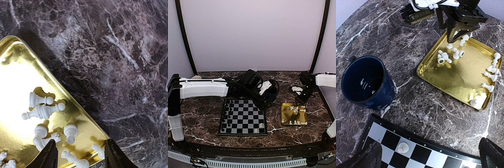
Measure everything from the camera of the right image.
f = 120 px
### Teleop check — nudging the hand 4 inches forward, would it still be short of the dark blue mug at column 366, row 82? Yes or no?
yes

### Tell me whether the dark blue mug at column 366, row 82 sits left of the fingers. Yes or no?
yes

